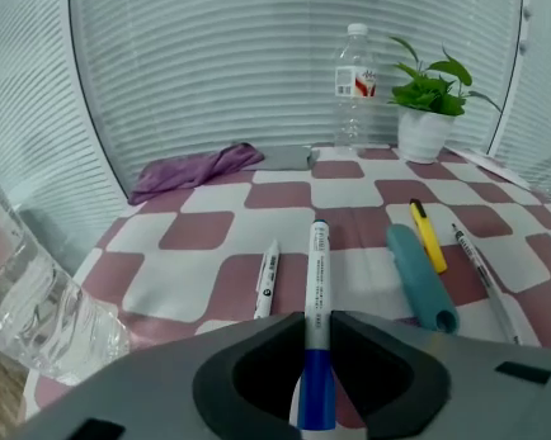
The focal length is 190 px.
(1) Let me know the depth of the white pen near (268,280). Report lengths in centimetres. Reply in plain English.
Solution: Approximately 14.7 cm.
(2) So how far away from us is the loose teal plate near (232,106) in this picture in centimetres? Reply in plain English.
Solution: I'd need a view that shows the loose teal plate, and this one doesn't.
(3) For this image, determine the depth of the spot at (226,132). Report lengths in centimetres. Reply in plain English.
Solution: Its depth is about 42.6 cm.
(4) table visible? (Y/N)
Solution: Y.
